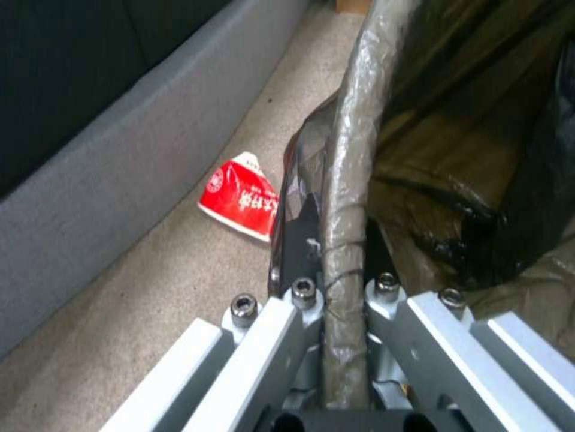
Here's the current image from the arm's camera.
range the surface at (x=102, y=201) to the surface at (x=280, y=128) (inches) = 15.3
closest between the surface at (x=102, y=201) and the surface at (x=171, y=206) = surface at (x=102, y=201)
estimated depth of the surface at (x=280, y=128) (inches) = 27.2
